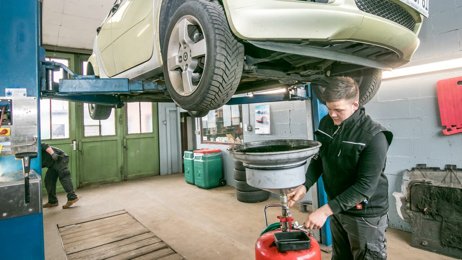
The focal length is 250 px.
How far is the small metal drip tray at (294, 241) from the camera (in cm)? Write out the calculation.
Endpoints: (274, 242), (310, 239)
Actual span ≈ 18.9 cm
Span in the image = √((310 − 274)² + (242 − 239)²) = 36 px
Distance from the camera = focal length × actual span ÷ span in the image = 250 × 18.9 ÷ 36 = 131.2 cm
